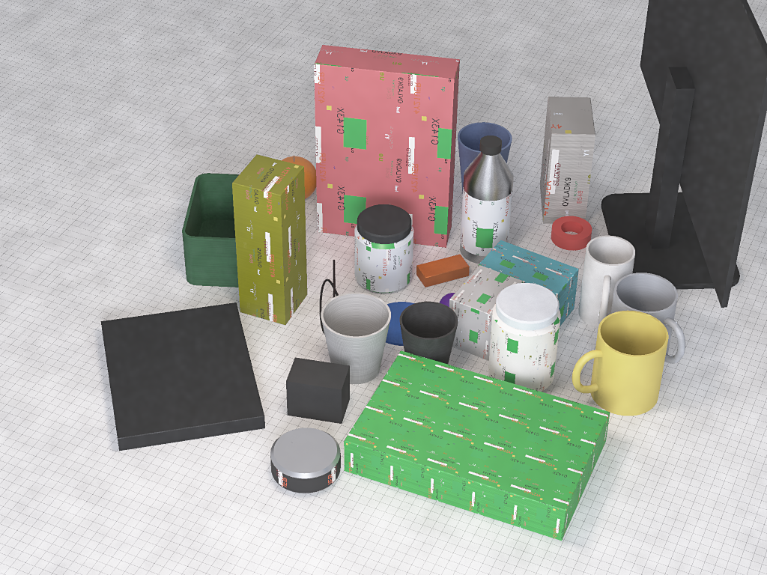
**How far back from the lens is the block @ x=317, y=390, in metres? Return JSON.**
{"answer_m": 1.93}

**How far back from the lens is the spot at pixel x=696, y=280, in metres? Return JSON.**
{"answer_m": 2.17}

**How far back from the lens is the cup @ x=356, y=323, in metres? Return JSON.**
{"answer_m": 2.04}

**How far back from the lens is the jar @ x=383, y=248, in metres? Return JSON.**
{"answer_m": 2.10}

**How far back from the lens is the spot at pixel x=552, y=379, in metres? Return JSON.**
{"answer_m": 2.01}

